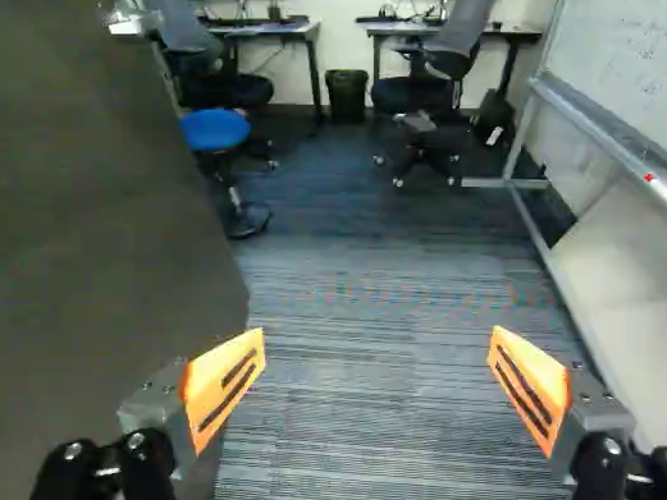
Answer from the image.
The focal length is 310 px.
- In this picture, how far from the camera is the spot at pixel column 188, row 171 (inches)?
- 35.6 inches.
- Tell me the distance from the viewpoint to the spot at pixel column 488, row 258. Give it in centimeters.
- 146.8 centimeters.
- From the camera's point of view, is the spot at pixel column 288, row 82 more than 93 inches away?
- Yes.
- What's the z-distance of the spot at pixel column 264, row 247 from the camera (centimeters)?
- 166.3 centimeters.
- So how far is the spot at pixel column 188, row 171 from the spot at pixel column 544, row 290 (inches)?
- 57.8 inches.
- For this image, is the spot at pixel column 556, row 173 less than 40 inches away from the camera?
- No.
